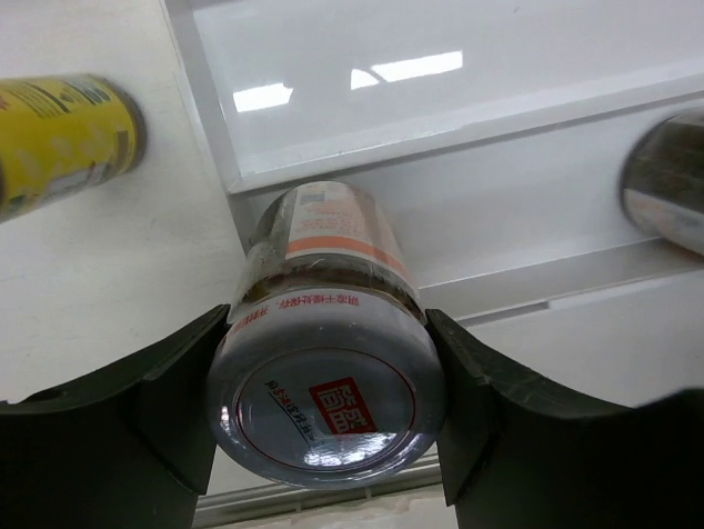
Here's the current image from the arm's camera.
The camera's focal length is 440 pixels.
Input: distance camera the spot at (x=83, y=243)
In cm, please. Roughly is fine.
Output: Around 21 cm.
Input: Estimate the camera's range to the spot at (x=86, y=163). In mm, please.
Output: Around 150 mm.
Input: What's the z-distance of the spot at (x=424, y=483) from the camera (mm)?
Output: Around 308 mm.
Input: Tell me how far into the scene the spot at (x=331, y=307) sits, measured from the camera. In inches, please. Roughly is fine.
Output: Around 4 in.
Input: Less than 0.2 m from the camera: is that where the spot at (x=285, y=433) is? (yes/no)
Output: Yes.
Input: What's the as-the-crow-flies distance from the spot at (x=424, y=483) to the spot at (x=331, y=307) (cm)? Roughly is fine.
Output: Around 26 cm.
